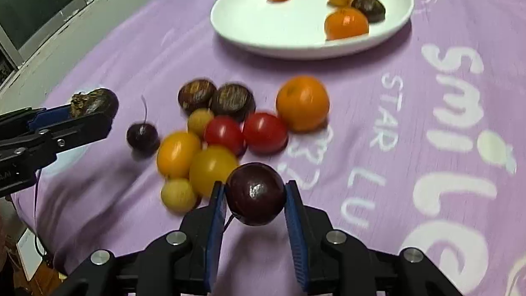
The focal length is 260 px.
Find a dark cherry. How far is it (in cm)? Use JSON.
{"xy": [142, 137], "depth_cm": 21.3}
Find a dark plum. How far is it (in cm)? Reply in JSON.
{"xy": [254, 193], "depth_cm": 10.7}
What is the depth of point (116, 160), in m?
0.225
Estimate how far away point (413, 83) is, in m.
0.199
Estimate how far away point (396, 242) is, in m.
0.126
